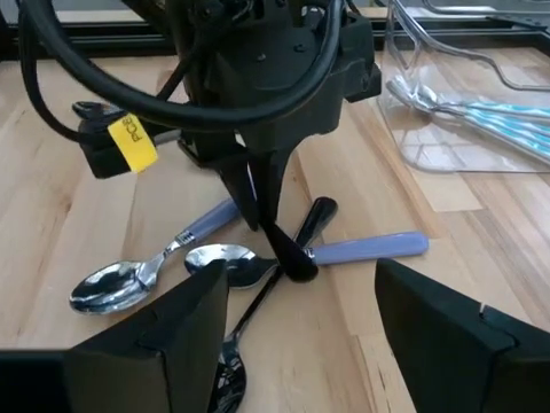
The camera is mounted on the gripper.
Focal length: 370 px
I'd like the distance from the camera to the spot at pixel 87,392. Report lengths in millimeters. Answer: Approximately 36 millimeters.
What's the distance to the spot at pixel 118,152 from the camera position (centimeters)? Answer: That's 18.1 centimeters.
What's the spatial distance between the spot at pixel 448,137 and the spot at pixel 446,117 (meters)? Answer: Close to 0.029 meters.
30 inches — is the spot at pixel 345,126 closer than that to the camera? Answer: Yes.
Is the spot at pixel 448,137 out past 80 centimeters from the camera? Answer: No.
